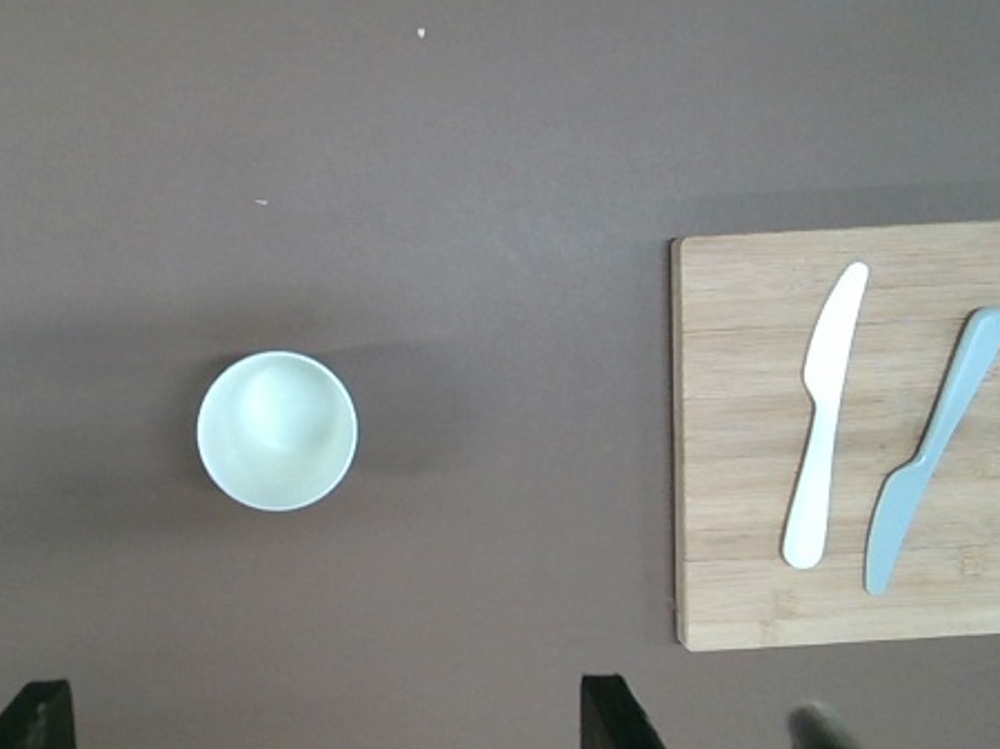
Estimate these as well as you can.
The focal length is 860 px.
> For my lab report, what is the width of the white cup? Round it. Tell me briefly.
roughly 8 cm
